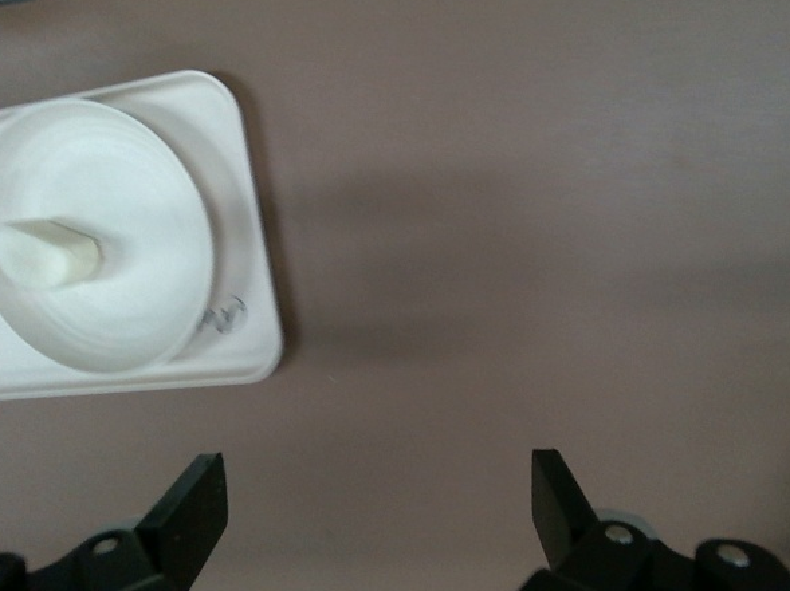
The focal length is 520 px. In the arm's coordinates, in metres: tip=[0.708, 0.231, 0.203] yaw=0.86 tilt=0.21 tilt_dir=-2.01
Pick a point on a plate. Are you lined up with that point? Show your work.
Plate: pixel (78, 165)
Going straight down, the gripper lands at: (452, 309)
Offset right in the image ≈ -0.280 m
Offset up in the image ≈ 0.102 m
Image right, in the arm's axes = (cos(yaw), sin(yaw)) = (cos(0.86), sin(0.86)) = (0.652, 0.758)
Image up, in the arm's axes = (-sin(yaw), cos(yaw)) = (-0.758, 0.652)
Move = offset right · image right + offset up · image up = -0.280 · (0.652, 0.758) + 0.102 · (-0.758, 0.652) = (-0.260, -0.146) m
Goal = tip + move = (0.708, 0.231) + (-0.260, -0.146) = (0.448, 0.085) m
Distance to move = √((-0.260)² + (-0.146)²) = 0.298 m
Lined up (within 0.02 m)? 0.298 ≥ 0.02, so no
